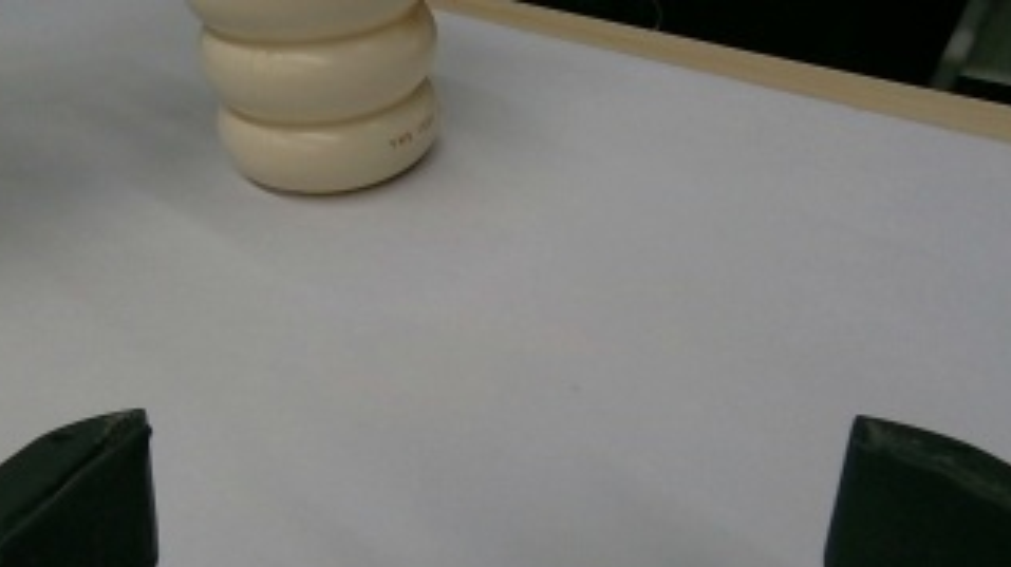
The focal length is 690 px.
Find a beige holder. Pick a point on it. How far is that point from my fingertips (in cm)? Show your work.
Where the fingertips would meet: pixel (475, 420), depth: about 11.2 cm
Beige holder: pixel (315, 64), depth: about 26.3 cm
Ahead = object depth - fingertip depth = 26.3 - 11.2 = 15.1 cm
Right of the fingertips: about -4.9 cm
Down from the fingertips: about -12.7 cm
Total distance = sqrt(ahead^2 + right^2 + down^2) = sqrt(15.1^2 + (-4.9)^2 + (-12.7)^2) = 20.3 cm
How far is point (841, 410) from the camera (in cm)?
20.1
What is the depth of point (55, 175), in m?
0.338
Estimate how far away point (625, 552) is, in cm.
17.5
